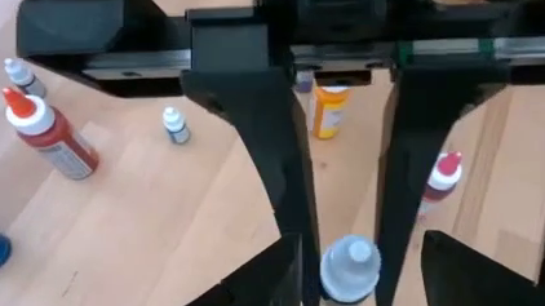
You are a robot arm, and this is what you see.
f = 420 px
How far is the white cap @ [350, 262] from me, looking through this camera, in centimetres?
11.4
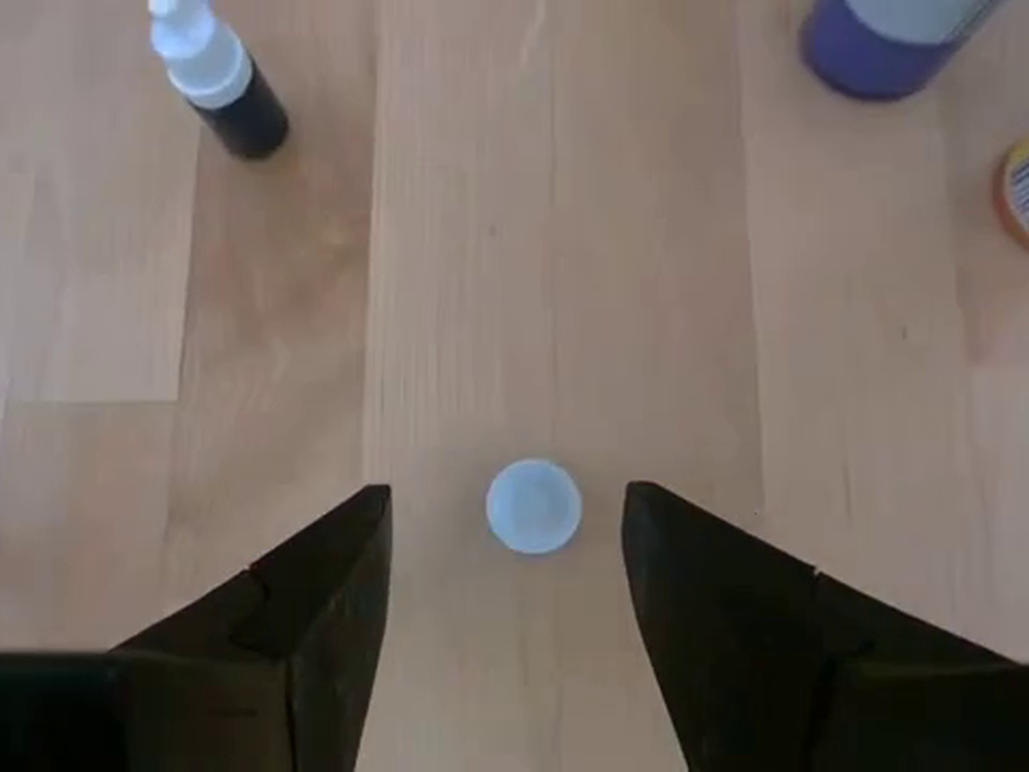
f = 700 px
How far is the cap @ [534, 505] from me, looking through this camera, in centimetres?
12.5
